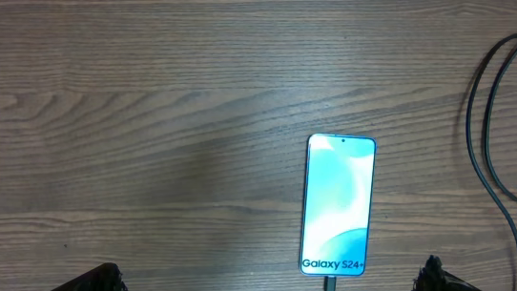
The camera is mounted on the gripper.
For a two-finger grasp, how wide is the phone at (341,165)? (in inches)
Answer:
2.9 inches
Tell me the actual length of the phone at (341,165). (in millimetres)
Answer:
156 millimetres
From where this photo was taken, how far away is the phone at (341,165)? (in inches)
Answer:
13.4 inches
